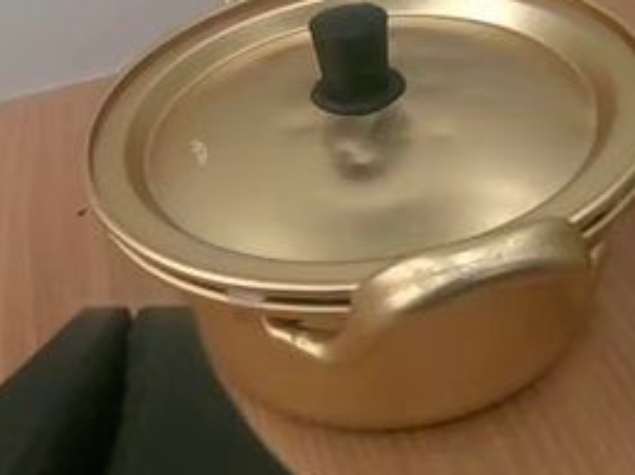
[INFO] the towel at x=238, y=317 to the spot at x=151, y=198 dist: towel not found
[INFO] the spot at x=321, y=267 depth: 23.5 cm
[INFO] the spot at x=116, y=188 camera distance: 27.3 cm
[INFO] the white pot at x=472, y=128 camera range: no white pot in this image
[INFO] depth to the pot at x=390, y=220: 24.8 cm
